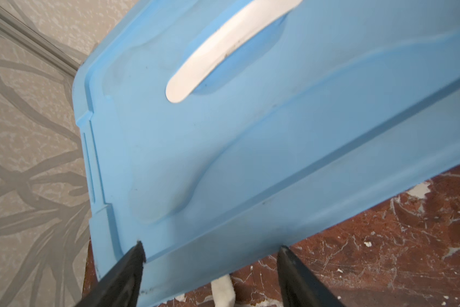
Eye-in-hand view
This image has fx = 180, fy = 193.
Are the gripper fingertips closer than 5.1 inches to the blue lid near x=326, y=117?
Yes
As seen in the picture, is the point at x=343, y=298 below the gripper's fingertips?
Yes
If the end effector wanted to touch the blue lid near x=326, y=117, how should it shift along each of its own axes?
Right by 2.5 inches; up by 2.4 inches; forward by 1.3 inches
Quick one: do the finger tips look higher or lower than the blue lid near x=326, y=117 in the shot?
Lower
